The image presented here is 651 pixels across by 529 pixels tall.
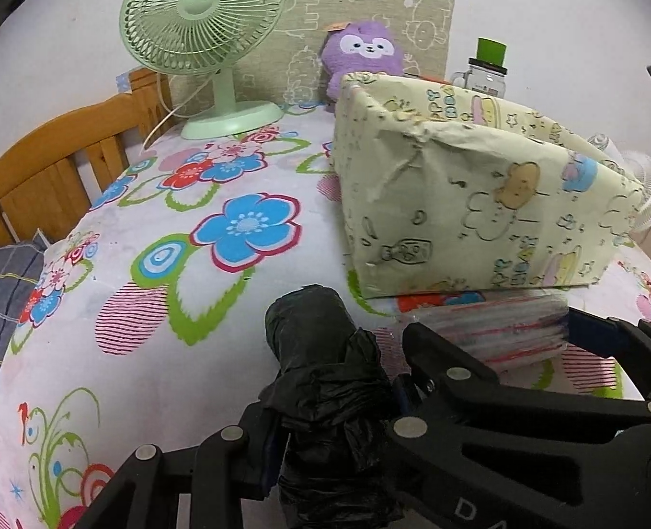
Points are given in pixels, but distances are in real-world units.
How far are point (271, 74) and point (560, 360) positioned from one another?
0.612 m

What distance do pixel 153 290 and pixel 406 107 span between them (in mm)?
234

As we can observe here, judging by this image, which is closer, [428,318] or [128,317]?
[428,318]

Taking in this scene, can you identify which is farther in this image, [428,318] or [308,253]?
[308,253]

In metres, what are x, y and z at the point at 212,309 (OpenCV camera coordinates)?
(-0.063, 0.024, 0.155)

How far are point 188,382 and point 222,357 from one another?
0.070 ft

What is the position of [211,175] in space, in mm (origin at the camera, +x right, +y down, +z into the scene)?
(-120, -97, 286)

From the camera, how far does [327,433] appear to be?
0.262 ft

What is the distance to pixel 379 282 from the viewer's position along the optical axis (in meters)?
0.146

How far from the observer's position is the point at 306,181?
262 millimetres

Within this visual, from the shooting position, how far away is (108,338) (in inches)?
5.47

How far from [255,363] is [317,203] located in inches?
5.55

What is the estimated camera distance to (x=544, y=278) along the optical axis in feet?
0.491

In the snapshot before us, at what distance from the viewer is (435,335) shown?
10.0cm

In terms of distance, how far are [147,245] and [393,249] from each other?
185mm

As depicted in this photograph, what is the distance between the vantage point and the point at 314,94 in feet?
1.721

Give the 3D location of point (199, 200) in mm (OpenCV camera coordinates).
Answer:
(-113, -61, 246)

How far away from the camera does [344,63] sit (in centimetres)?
40.1

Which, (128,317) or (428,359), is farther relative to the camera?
(128,317)

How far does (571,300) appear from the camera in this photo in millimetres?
156

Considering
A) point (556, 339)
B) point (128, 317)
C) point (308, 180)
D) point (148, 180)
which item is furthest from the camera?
point (148, 180)

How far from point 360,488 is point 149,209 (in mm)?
278

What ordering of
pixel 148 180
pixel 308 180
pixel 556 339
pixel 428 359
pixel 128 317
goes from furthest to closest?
pixel 148 180 > pixel 308 180 > pixel 128 317 > pixel 556 339 > pixel 428 359
